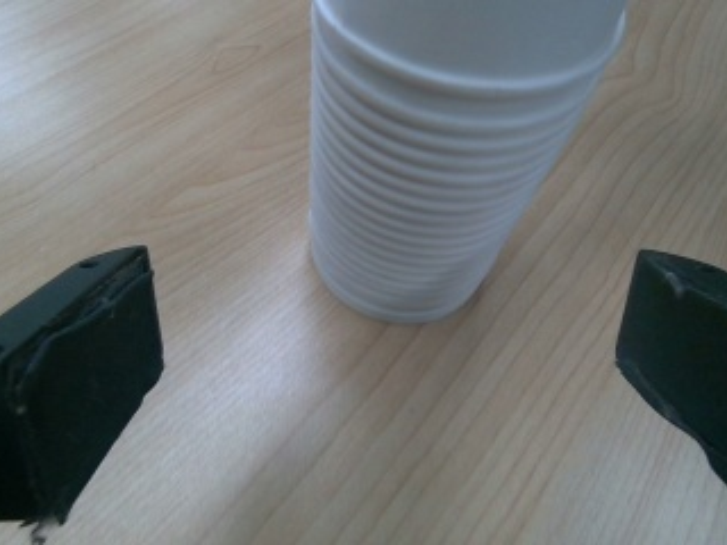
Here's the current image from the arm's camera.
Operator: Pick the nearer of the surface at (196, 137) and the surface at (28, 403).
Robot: surface at (28, 403)
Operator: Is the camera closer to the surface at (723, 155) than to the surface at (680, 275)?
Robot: no
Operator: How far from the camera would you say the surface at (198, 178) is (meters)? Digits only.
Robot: 0.214
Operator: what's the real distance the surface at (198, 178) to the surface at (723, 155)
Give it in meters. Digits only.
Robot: 0.260
